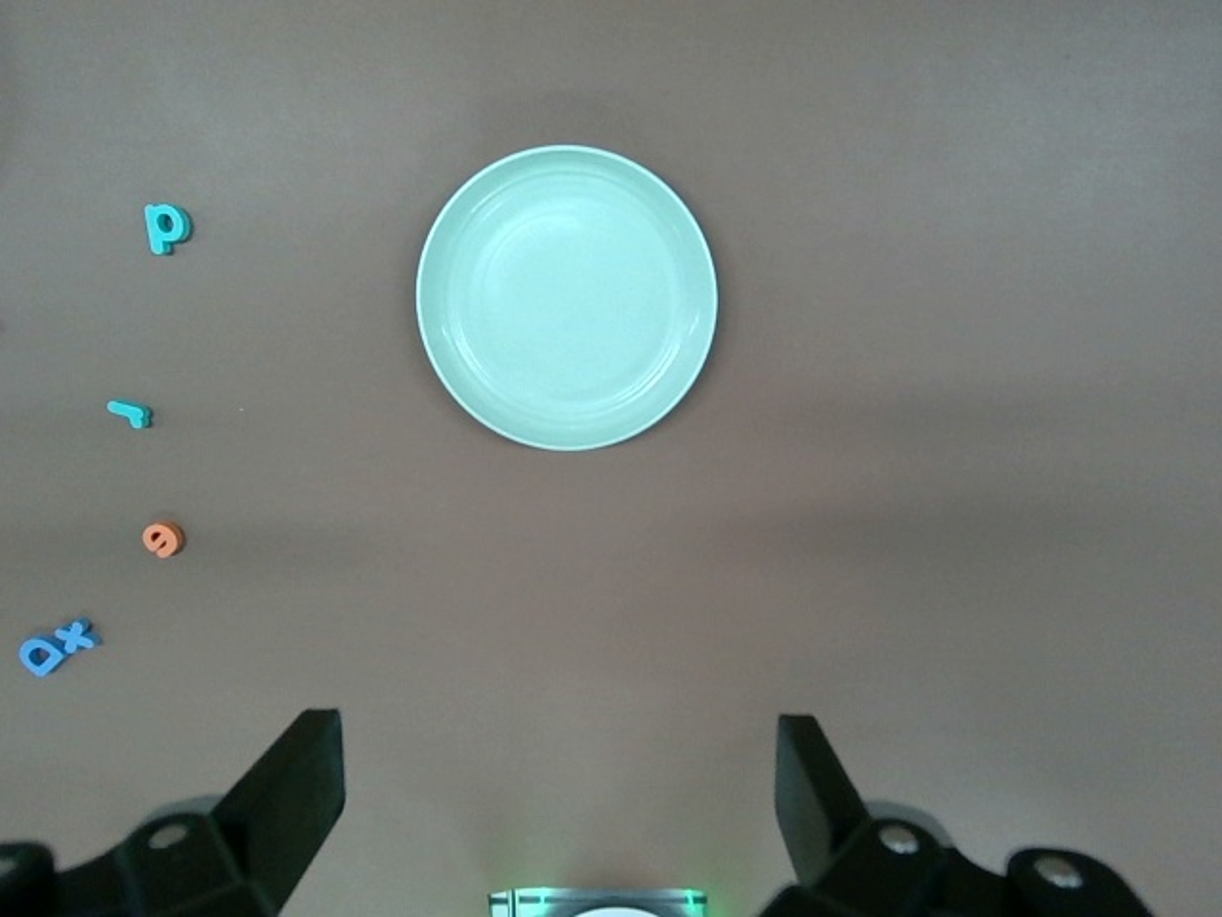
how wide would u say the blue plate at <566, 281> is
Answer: around 0.197 m
